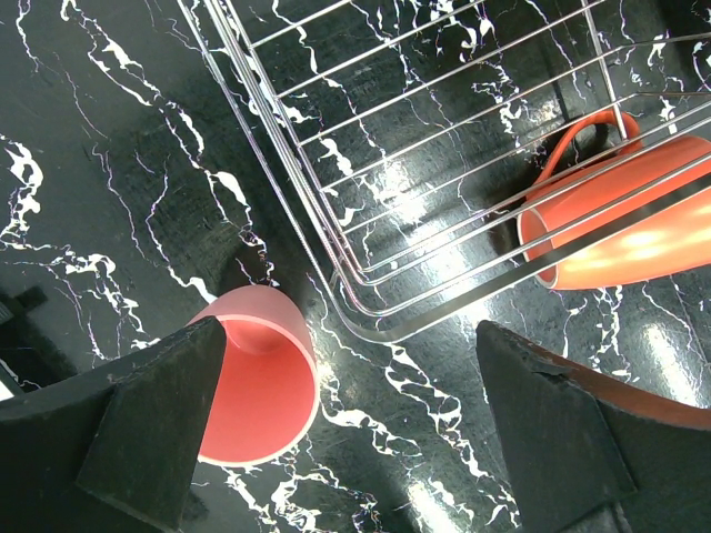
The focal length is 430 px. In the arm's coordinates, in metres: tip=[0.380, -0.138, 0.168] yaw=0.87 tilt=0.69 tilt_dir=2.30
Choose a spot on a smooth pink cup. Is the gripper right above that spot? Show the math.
Smooth pink cup: pixel (264, 404)
Where the gripper would land: (327, 258)
Gap right in the image ≈ -0.038 m
Gap up in the image ≈ -0.073 m
Image right, in the arm's axes = (cos(yaw), sin(yaw)) = (cos(0.87), sin(0.87)) = (0.645, 0.764)
Image up, in the arm's axes = (-sin(yaw), cos(yaw)) = (-0.764, 0.645)
Move = gap right × image right + gap up × image up = -0.038 × (0.645, 0.764) + (-0.073) × (-0.764, 0.645) = (0.031, -0.076) m
Target = tip + move = (0.380, -0.138) + (0.031, -0.076) = (0.411, -0.214) m
Distance to move = √(0.031² + (-0.076)²) = 0.082 m
Lined up (within 0.02 m)? 0.082 ≥ 0.02, so no
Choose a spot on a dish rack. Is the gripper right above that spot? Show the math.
Dish rack: pixel (411, 178)
Where the gripper would land: (327, 258)
Gap right in the image ≈ 0.057 m
Gap up in the image ≈ 0.055 m
Image right, in the arm's axes = (cos(yaw), sin(yaw)) = (cos(0.87), sin(0.87)) = (0.645, 0.764)
Image up, in the arm's axes = (-sin(yaw), cos(yaw)) = (-0.764, 0.645)
Move = gap right × image right + gap up × image up = 0.057 × (0.645, 0.764) + 0.055 × (-0.764, 0.645) = (-0.005, 0.079) m
Target = tip + move = (0.380, -0.138) + (-0.005, 0.079) = (0.375, -0.059) m
Distance to move = √((-0.005)² + 0.079²) = 0.079 m
Lined up (within 0.02 m)? 0.079 ≥ 0.02, so no
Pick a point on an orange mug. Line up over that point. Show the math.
Orange mug: pixel (670, 241)
Where the gripper would land: (327, 258)
Gap right in the image ≈ 0.191 m
Gap up in the image ≈ 0.021 m
Image right, in the arm's axes = (cos(yaw), sin(yaw)) = (cos(0.87), sin(0.87)) = (0.645, 0.764)
Image up, in the arm's axes = (-sin(yaw), cos(yaw)) = (-0.764, 0.645)
Move = gap right × image right + gap up × image up = 0.191 × (0.645, 0.764) + 0.021 × (-0.764, 0.645) = (0.107, 0.159) m
Target = tip + move = (0.380, -0.138) + (0.107, 0.159) = (0.487, 0.021) m
Distance to move = √(0.107² + 0.159²) = 0.192 m
Lined up before the move (within 0.02 m)? 0.192 ≥ 0.02, so no
